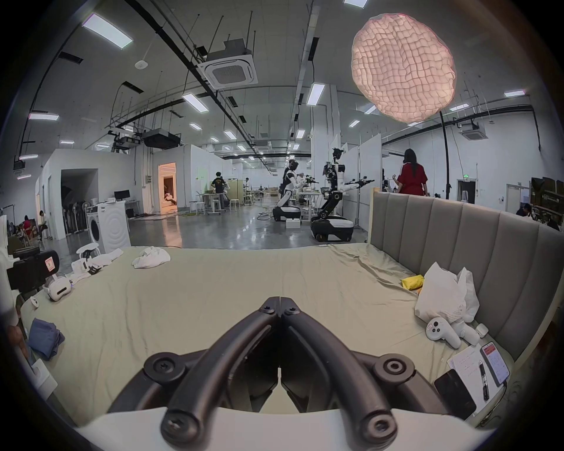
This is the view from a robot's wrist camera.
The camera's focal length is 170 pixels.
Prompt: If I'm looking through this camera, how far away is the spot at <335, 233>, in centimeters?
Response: 252 centimeters

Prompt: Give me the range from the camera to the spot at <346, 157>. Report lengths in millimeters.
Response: 3684 millimeters

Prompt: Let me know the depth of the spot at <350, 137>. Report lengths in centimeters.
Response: 605 centimeters

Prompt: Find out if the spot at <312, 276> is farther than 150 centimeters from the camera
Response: no

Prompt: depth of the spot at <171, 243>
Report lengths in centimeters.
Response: 269 centimeters

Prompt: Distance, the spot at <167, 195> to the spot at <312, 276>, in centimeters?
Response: 773 centimeters

